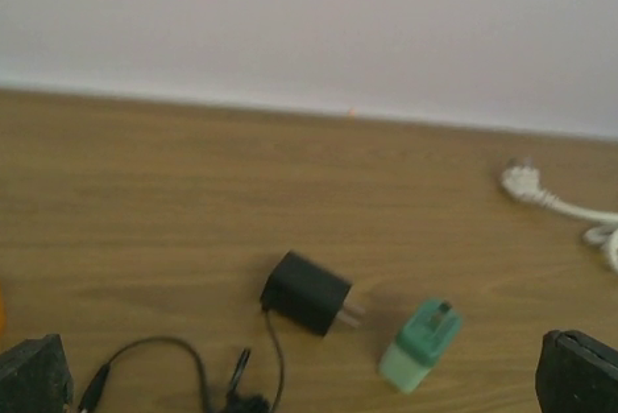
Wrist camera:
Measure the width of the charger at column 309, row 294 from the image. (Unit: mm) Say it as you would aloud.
thirty-nine millimetres
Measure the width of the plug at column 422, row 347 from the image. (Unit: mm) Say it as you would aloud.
twenty-seven millimetres
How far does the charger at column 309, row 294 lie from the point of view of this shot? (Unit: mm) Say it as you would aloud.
three hundred nineteen millimetres
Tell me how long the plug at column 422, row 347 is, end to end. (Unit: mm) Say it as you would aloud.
sixty-two millimetres
